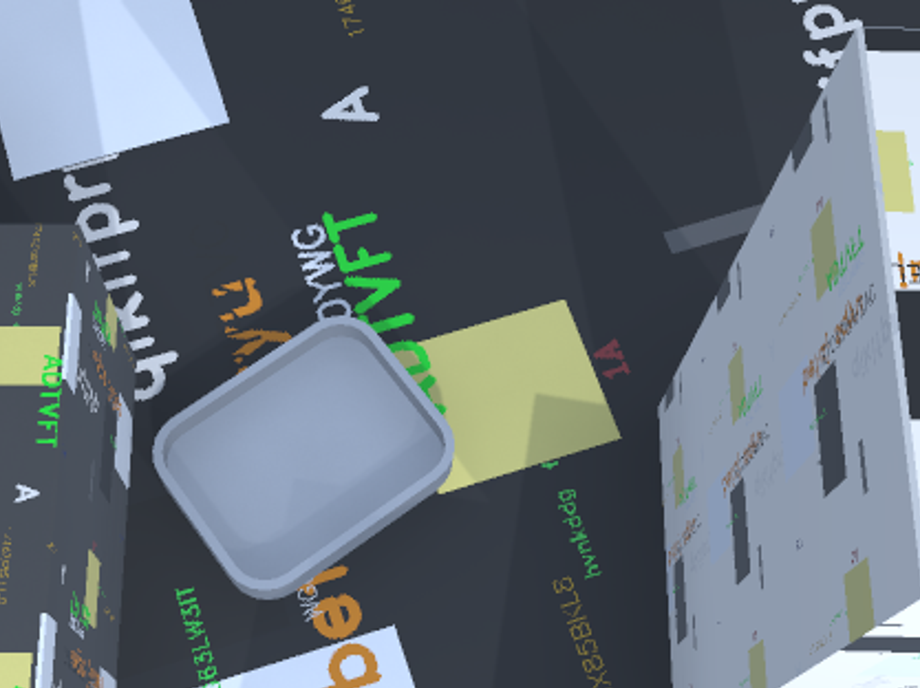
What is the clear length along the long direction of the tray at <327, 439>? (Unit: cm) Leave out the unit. 6.3
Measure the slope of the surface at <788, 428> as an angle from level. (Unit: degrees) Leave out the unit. 90
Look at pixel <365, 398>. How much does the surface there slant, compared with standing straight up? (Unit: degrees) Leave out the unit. 90
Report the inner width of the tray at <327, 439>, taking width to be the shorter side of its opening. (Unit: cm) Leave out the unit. 4.9
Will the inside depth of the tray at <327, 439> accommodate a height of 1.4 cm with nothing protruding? Nope.
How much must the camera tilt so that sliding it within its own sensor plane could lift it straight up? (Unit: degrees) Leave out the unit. 66
